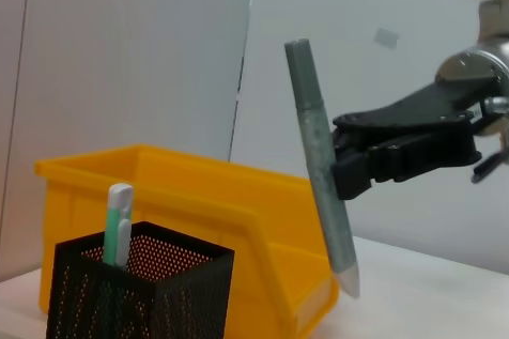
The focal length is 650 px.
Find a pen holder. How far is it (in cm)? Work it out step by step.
Position in the image: (134, 289)
Opposite edges: (52, 284), (230, 284)
Size in the image = 230 - 52 = 178 px
Real size ≈ 9.6 cm
Depth = focal length · real size / size in the image = 650 · 9.6 / 178 = 35.1 cm
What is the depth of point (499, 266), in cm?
80.2
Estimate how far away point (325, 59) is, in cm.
86.6
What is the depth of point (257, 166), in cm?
90.0
